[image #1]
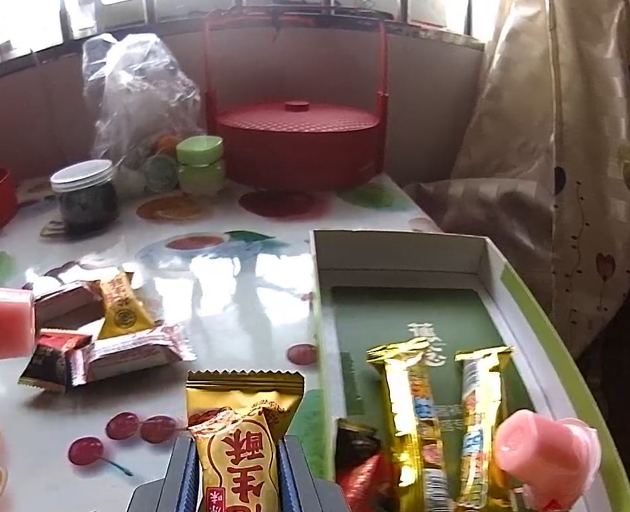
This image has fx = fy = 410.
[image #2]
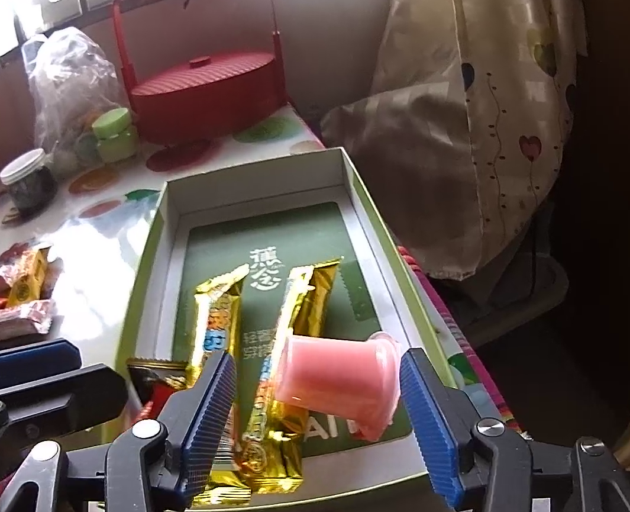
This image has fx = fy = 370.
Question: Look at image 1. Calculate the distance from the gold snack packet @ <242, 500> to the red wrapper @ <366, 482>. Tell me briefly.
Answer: They're about 7.7 cm apart.

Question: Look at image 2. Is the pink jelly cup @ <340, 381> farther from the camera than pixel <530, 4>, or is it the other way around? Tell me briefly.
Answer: It would be pixel <530, 4>.

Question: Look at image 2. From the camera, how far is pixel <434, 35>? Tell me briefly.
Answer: The camera is 55.4 cm from pixel <434, 35>.

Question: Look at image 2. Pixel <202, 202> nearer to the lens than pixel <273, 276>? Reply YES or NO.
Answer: NO

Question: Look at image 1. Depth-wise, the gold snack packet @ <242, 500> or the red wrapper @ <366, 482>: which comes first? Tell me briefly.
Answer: It's the gold snack packet.

